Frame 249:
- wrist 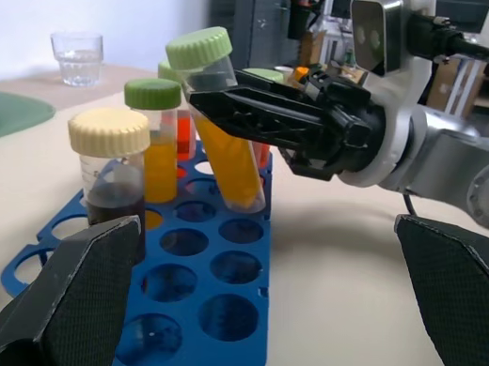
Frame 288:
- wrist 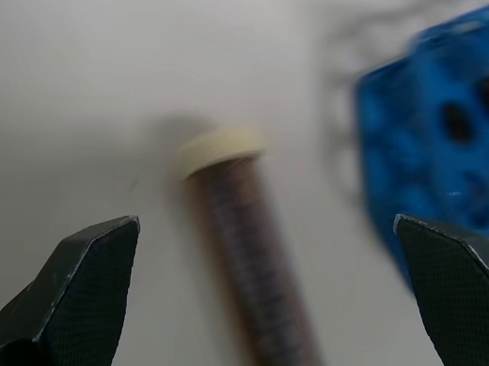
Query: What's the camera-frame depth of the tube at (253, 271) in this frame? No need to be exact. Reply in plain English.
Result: I'd estimate 148 mm.
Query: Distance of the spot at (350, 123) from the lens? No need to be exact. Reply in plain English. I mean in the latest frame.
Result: Around 222 mm.
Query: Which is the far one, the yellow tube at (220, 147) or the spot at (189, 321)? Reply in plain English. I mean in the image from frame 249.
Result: The yellow tube at (220, 147).
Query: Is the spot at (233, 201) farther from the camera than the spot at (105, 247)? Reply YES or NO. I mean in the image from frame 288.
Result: YES.
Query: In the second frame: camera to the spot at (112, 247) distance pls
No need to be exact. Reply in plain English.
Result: The camera is 81 mm from the spot at (112, 247).
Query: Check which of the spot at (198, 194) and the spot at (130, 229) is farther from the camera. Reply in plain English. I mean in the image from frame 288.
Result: The spot at (198, 194), I'd say.
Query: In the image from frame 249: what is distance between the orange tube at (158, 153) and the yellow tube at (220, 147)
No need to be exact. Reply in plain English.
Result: Somewhere around 43 mm.
